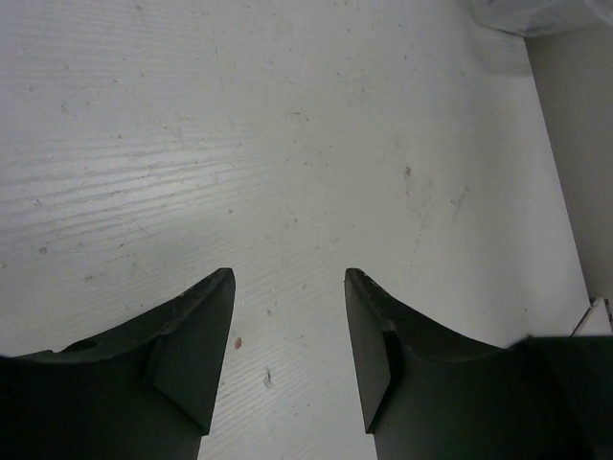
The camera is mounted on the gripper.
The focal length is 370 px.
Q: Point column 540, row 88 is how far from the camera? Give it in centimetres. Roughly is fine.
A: 58 cm
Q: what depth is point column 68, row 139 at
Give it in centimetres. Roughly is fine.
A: 16 cm
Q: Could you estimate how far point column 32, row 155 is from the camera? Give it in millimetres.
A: 149 mm
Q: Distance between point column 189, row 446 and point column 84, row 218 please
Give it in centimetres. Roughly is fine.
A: 11 cm
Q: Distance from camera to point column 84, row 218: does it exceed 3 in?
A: yes
